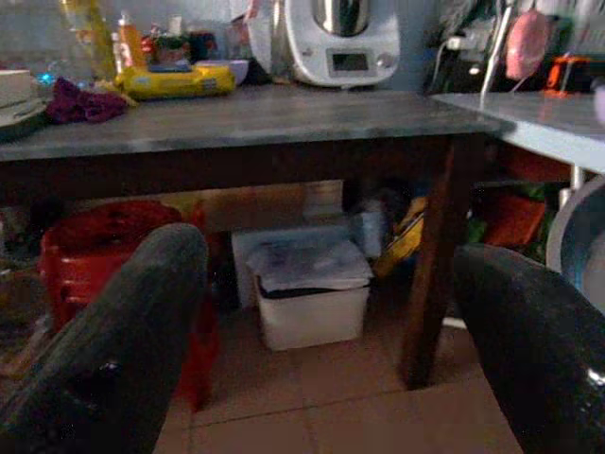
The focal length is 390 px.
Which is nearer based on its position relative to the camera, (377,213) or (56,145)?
(56,145)

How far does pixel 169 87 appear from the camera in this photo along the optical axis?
0.800 metres

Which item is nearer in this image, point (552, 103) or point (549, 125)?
point (549, 125)

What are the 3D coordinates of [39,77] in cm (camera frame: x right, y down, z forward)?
(-68.5, -38.7, 98.5)

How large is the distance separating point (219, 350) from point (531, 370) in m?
1.118

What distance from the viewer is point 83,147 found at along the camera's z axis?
0.520 m

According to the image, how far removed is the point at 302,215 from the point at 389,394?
0.556 m

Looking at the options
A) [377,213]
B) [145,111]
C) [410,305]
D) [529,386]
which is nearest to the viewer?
[529,386]

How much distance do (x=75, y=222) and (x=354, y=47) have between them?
2.513ft

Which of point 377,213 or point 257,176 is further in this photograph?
point 377,213

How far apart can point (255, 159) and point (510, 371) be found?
53.9 cm

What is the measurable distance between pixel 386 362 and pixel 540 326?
1.079m

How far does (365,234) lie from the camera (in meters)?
1.126

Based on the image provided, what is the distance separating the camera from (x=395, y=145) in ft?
2.015

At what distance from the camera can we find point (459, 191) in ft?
2.272

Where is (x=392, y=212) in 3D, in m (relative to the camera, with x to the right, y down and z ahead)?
(0.261, -0.041, 1.126)

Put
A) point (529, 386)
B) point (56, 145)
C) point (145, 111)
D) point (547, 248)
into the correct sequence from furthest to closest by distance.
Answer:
point (145, 111) > point (56, 145) > point (547, 248) > point (529, 386)

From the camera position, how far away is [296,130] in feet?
1.881

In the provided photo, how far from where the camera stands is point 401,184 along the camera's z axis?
110.2cm

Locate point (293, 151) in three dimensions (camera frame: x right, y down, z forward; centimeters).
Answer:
(-1.6, -11.3, 58.3)

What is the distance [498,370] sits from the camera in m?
0.078

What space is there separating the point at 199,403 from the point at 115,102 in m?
0.718

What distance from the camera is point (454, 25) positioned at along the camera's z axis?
1035 millimetres
